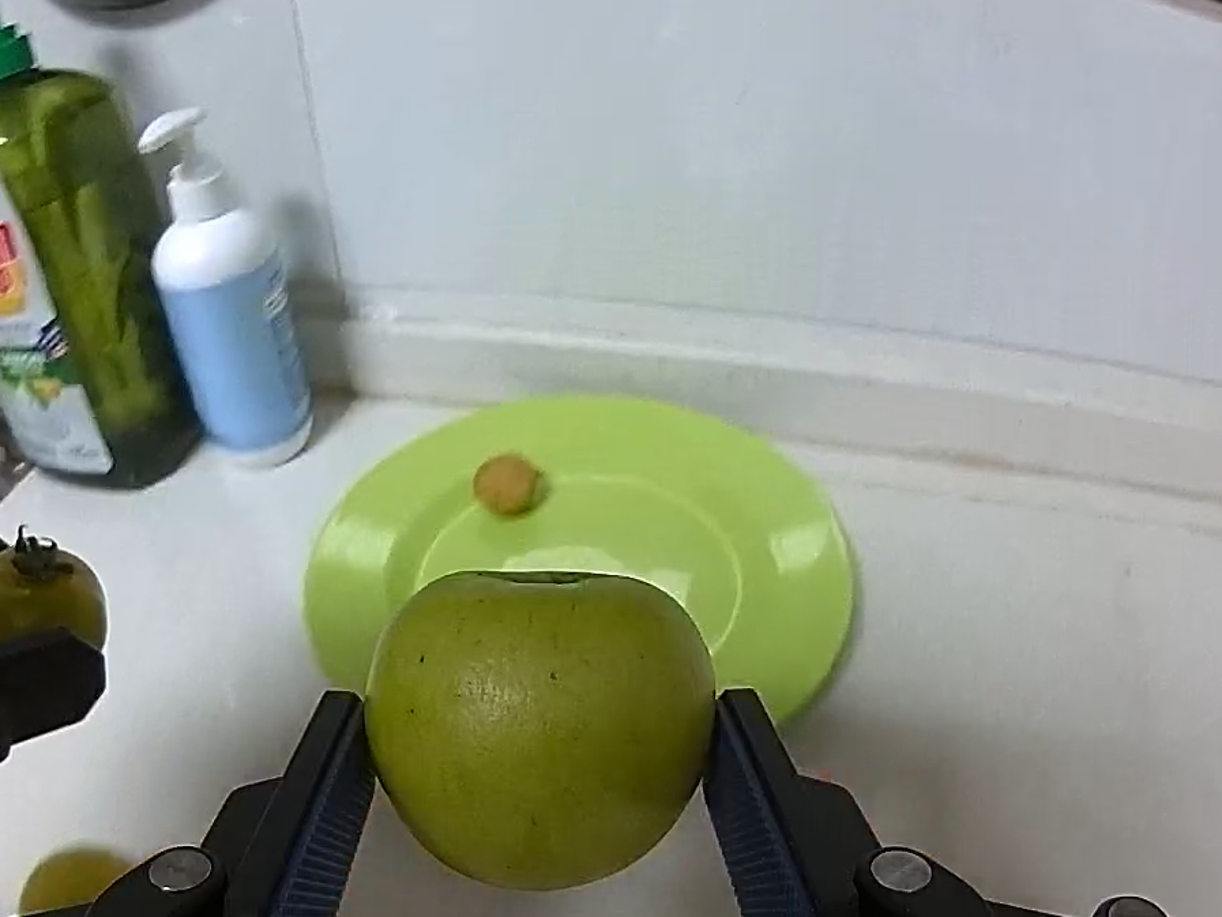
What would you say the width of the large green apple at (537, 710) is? Around 0.05 metres across.
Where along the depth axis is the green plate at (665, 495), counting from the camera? Looks like 0.38 metres.
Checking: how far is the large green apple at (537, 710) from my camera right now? 0.10 metres or so.
